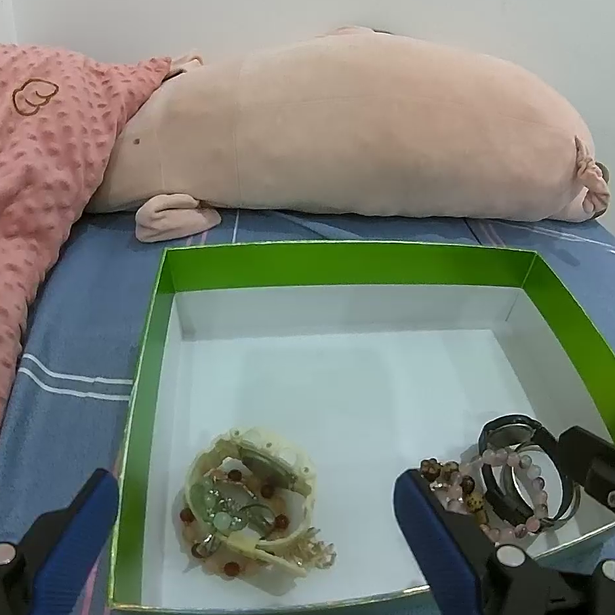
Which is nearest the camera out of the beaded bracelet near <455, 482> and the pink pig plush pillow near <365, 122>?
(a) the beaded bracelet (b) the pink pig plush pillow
(a)
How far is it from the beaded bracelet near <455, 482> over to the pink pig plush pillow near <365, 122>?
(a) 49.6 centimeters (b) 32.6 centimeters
(b)
